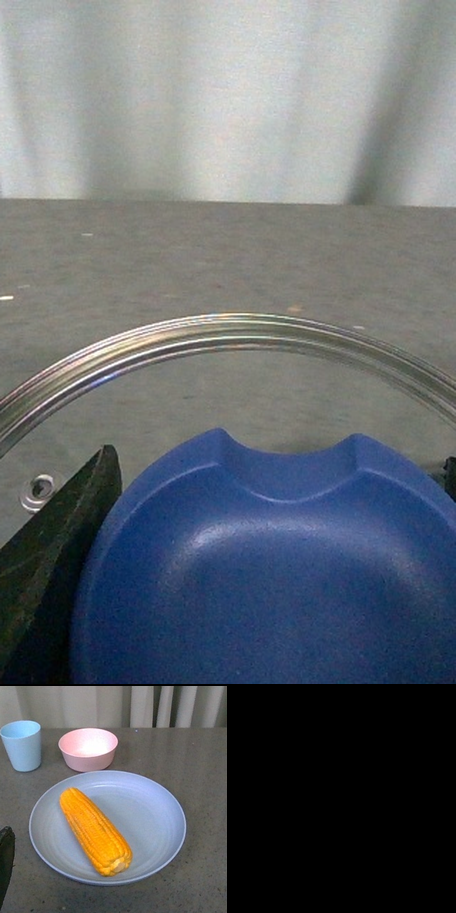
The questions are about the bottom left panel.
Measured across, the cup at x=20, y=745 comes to 7 cm.
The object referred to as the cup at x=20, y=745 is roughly 10 cm long.
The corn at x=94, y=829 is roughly 5 cm across.
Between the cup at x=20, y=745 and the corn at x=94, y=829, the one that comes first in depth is the corn.
